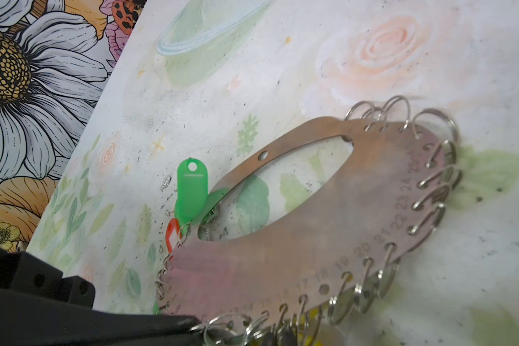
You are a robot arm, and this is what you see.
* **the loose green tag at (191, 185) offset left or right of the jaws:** 59 mm to the left.
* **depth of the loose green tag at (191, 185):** 174 mm.
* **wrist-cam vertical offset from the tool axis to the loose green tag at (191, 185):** 20 mm up.
